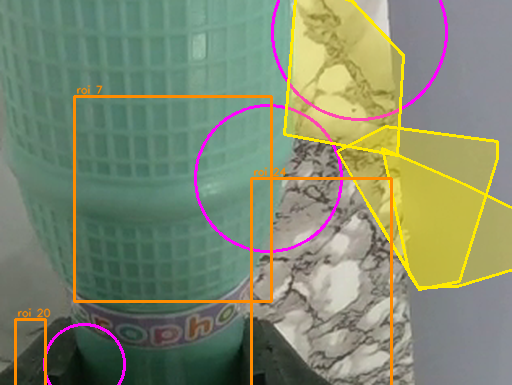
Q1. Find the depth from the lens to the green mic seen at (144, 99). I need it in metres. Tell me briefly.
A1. Looks like 0.078 meters.

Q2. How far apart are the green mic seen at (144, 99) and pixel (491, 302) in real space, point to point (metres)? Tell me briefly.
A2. About 0.272 meters, straight-line.

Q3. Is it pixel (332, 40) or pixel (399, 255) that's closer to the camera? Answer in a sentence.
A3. That's pixel (332, 40).

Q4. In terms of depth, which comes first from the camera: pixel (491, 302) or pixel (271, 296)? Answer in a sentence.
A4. The closer one is pixel (271, 296).

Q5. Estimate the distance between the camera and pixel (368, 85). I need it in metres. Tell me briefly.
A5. Close to 0.255 meters.

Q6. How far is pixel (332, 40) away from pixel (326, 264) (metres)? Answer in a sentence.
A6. I'd say 0.084 meters.

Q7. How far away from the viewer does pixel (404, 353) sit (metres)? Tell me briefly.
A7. Depth: 0.303 meters.

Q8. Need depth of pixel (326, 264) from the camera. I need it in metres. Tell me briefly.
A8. 0.253 meters or so.

